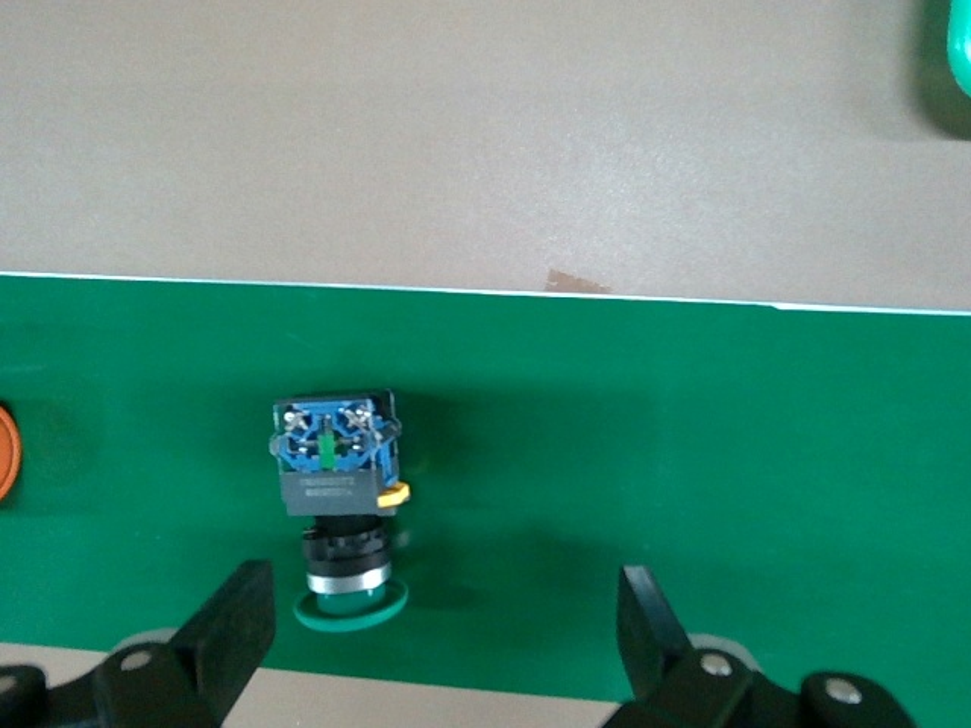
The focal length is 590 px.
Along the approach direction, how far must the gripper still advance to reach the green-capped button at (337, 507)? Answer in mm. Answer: Approx. 26 mm.
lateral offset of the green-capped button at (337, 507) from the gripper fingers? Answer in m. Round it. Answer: Roughly 0.04 m left for the green-capped button at (337, 507).
